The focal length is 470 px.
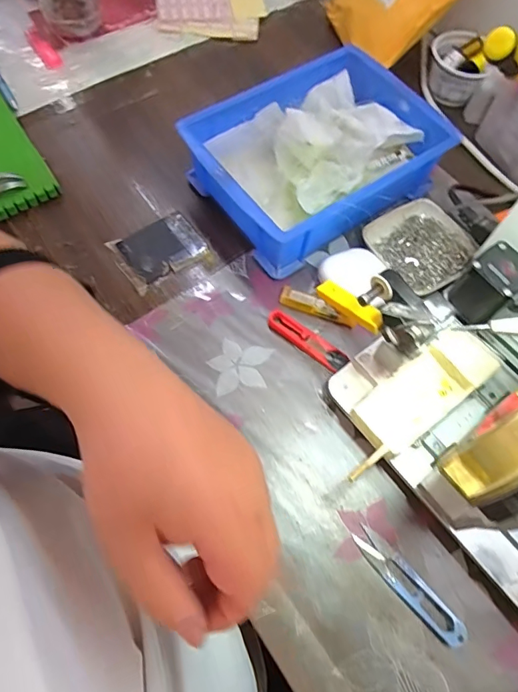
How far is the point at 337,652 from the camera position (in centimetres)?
34.2

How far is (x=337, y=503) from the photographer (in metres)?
0.39

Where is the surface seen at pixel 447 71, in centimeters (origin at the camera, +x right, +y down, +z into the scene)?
(23.1, -33.5, 57.0)

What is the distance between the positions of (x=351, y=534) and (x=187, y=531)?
0.23m

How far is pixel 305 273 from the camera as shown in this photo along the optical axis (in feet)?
1.59

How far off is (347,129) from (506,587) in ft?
1.44

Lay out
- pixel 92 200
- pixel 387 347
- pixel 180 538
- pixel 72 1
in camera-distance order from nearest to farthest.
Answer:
pixel 180 538
pixel 387 347
pixel 92 200
pixel 72 1

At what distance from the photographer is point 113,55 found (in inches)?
24.40

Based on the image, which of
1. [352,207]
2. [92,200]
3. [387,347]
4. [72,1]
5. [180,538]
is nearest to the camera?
[180,538]

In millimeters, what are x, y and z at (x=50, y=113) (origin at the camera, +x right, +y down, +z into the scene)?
(-253, -283, 568)

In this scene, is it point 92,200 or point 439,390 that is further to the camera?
point 92,200

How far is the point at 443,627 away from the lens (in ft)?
1.15

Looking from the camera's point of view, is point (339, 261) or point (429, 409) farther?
point (339, 261)

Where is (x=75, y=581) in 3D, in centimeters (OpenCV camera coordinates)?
(-10.2, 13.1, 26.0)

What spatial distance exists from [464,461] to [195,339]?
0.869 feet

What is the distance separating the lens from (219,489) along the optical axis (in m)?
0.20

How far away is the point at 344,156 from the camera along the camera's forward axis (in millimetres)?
491

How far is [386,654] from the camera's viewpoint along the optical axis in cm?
34.4

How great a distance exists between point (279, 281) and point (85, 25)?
1.521 feet

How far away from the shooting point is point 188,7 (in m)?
0.67

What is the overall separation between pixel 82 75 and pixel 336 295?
0.48 meters

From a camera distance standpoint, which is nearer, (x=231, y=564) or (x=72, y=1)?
(x=231, y=564)

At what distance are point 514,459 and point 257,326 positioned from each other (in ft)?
0.88
